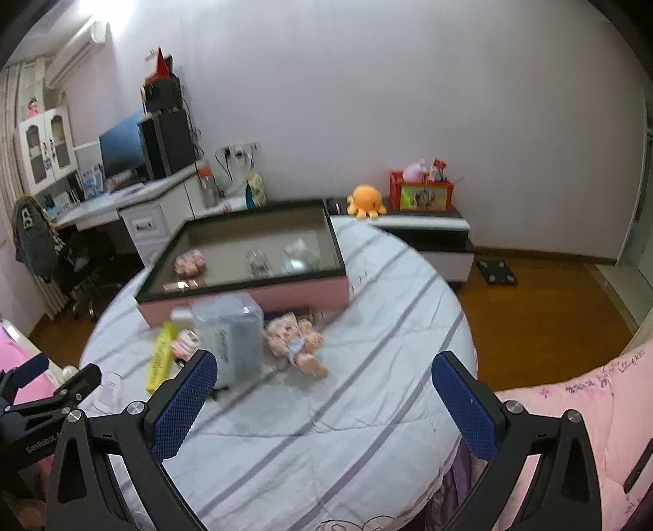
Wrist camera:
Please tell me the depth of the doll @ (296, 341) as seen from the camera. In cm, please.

23.5 centimeters

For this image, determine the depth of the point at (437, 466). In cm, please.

14.8 centimeters

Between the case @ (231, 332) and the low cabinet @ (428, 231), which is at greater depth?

the low cabinet

